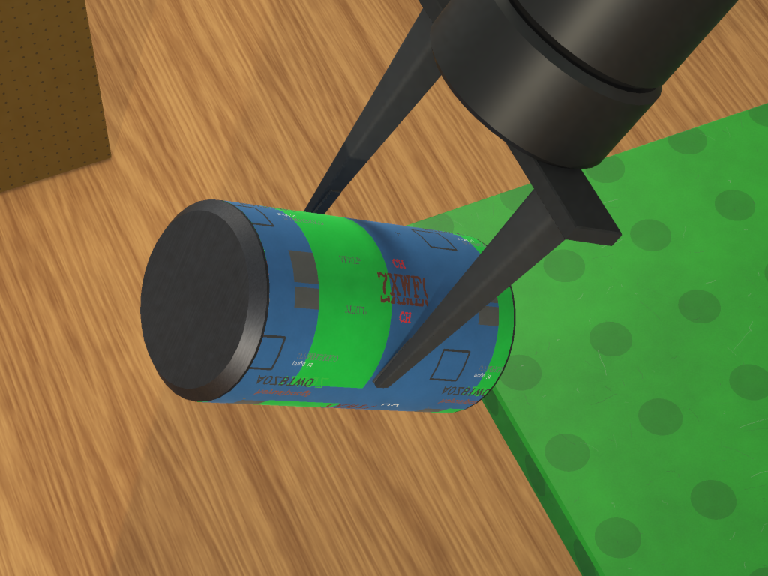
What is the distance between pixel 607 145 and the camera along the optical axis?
1.828 feet

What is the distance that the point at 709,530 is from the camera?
0.985 m

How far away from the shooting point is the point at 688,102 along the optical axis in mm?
2117

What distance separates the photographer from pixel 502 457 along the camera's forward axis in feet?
5.972

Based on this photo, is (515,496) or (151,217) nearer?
(515,496)

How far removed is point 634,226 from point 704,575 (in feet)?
0.792

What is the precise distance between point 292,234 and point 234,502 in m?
1.228

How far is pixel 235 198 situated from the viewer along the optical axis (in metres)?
2.025

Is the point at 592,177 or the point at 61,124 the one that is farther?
the point at 61,124

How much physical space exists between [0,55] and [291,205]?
0.359 meters

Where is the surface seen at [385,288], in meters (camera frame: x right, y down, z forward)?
(0.000, 0.000, 0.603)

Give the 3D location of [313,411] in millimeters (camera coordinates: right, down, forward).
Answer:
(-72, 126, 1852)

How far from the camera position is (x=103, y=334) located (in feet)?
6.266

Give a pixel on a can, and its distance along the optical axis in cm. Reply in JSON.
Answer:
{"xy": [313, 310], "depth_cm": 58.1}

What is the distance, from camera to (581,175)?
56.3cm

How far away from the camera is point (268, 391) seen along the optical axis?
1.931ft

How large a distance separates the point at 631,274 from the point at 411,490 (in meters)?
0.744

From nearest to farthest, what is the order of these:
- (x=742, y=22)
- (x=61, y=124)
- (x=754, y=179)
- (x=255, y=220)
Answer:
(x=255, y=220) < (x=754, y=179) < (x=61, y=124) < (x=742, y=22)
